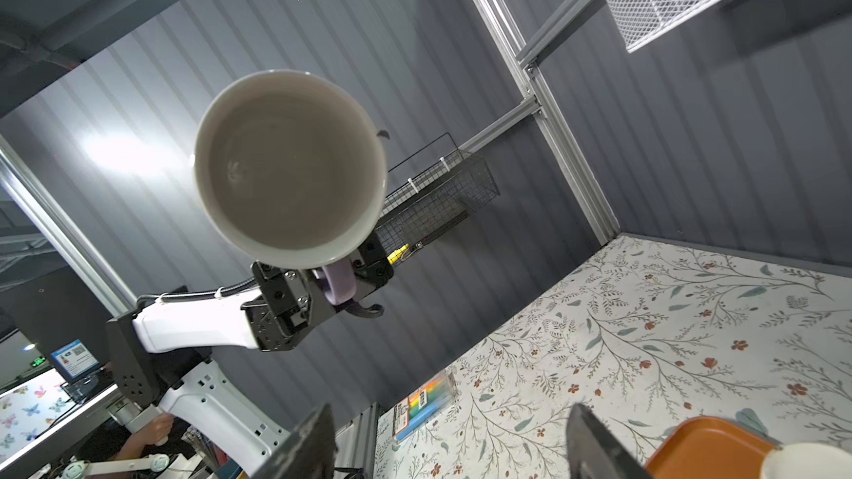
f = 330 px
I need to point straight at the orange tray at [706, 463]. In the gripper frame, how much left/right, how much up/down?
right 25.3 cm, down 24.5 cm
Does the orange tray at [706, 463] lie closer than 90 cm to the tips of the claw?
yes
